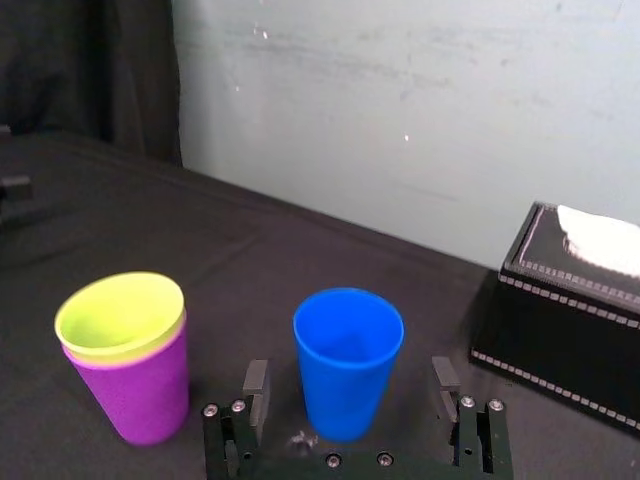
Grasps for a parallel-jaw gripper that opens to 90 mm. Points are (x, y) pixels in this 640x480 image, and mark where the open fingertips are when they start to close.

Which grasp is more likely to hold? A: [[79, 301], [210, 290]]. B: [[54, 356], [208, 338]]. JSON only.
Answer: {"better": "B", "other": "slips"}

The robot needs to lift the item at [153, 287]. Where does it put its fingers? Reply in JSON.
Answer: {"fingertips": [[49, 377], [206, 322]]}

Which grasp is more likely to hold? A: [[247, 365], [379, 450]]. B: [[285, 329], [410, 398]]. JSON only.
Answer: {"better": "B", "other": "slips"}

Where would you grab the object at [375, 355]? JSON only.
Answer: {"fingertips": [[276, 349], [414, 367]]}

